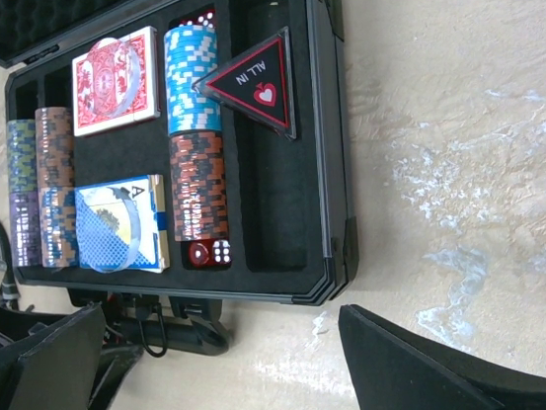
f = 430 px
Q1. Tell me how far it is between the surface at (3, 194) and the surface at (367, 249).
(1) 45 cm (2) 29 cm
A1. 1

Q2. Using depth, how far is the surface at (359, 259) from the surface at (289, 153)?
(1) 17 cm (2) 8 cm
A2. 2

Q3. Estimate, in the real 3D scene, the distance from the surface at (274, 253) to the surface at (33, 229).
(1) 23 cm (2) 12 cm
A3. 1

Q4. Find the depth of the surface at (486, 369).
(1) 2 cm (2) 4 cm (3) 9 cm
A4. 3

